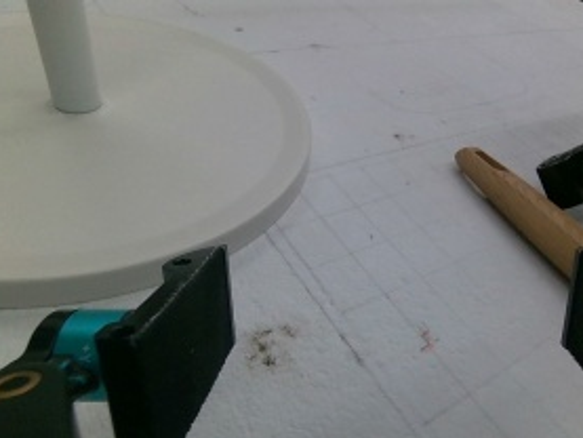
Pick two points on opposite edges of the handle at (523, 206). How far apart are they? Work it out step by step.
Physical size ≈ 1.9 cm
Edges: (508, 222), (538, 192)
Apparent size = √((538 − 508)² + (222 − 192)²) = 42 px
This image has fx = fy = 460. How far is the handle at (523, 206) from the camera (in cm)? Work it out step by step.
Depth = focal length × physical size ÷ apparent size = 460 × 1.9 ÷ 42 = 20.8 cm
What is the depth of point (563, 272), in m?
0.208
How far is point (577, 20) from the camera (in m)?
0.544
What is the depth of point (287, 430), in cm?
13.3
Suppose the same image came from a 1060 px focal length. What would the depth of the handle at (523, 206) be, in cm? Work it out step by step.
Depth = focal length × physical size ÷ apparent size = 1060 × 1.9 ÷ 42 = 48.0 cm
